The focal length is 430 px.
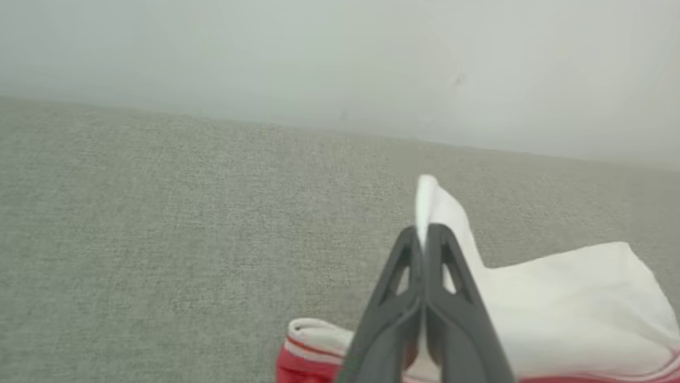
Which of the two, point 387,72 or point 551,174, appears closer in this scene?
point 551,174

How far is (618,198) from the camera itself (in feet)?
1.151

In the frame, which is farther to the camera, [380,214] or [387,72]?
[387,72]

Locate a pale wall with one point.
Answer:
[418, 4]

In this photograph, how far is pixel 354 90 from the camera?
0.483m

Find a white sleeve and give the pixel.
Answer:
[559, 309]

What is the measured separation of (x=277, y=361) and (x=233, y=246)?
69mm

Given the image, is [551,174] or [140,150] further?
[551,174]

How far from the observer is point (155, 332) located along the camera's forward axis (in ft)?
0.599

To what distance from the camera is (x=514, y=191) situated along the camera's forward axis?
1.057ft

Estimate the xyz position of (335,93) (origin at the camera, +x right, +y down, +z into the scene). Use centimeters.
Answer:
(-0.3, -10.5, 48.2)

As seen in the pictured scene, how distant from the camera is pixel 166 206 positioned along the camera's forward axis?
243mm

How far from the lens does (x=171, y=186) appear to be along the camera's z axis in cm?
25.6

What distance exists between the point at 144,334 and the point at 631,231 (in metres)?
0.333

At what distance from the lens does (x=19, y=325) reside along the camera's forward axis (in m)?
0.177

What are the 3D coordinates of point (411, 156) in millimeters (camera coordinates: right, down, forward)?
(56, -27, 334)

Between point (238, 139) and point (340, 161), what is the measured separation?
0.231ft

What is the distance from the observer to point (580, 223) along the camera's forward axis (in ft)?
0.994

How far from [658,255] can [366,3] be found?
1.120 feet
